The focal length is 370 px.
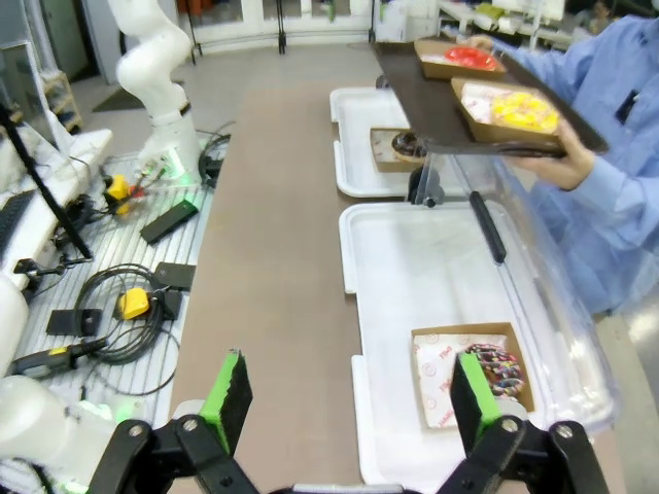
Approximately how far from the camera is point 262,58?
346.1 cm

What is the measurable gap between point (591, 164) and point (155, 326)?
75.0 cm

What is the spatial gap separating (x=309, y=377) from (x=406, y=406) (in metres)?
0.127

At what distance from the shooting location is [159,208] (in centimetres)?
90.3

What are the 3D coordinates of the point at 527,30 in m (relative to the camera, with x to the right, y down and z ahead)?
(1.623, -1.853, 2.367)

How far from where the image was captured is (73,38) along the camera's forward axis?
3274 mm

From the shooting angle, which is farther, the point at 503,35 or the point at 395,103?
the point at 503,35

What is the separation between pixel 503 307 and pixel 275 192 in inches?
17.73

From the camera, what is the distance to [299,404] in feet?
1.420

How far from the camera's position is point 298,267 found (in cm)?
57.7

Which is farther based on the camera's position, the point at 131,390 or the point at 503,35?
the point at 503,35

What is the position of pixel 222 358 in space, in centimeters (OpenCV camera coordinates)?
(-14.5, 13.9, 47.6)

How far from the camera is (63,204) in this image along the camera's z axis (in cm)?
84.0

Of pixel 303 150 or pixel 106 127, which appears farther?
pixel 106 127

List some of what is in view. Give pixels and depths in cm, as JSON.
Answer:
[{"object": "sprinkled donut", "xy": [496, 368], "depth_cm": 41.0}]

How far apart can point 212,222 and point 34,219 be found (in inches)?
25.15

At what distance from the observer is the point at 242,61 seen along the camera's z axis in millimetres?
3448

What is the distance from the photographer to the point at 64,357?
571 millimetres
